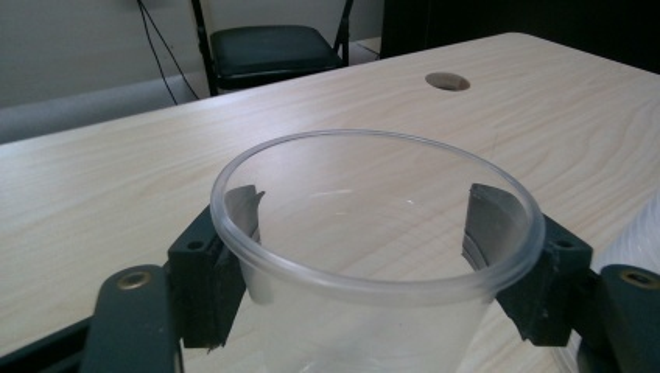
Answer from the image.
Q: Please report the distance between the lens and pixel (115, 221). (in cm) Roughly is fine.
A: 20 cm
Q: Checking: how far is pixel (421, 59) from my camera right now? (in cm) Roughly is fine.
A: 42 cm
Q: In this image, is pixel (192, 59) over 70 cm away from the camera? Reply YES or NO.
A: YES
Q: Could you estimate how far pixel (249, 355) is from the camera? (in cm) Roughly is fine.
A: 15 cm
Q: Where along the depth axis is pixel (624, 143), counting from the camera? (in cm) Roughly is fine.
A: 29 cm
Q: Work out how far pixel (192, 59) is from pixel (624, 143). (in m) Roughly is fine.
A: 1.33 m
